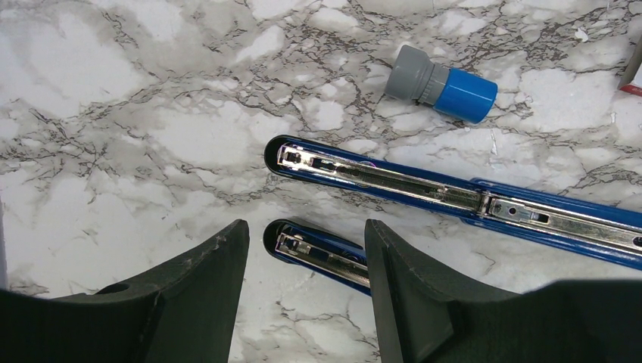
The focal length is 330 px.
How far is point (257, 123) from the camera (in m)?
0.24
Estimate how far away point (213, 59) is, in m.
0.25
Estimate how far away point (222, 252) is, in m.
0.11
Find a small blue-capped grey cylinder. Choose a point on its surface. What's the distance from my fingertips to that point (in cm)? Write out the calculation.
Where the fingertips would meet: at (307, 226), depth ≈ 14.9 cm
Small blue-capped grey cylinder: at (451, 90), depth ≈ 19.8 cm
Forward = object depth − fingertip depth = 19.8 − 14.9 = 4.9 cm
Right of the fingertips ≈ 8.5 cm
Down from the fingertips ≈ -7.6 cm
Distance = √(forward² + right² + down²) = √(4.9² + 8.5² + (-7.6)²) = 12.4 cm
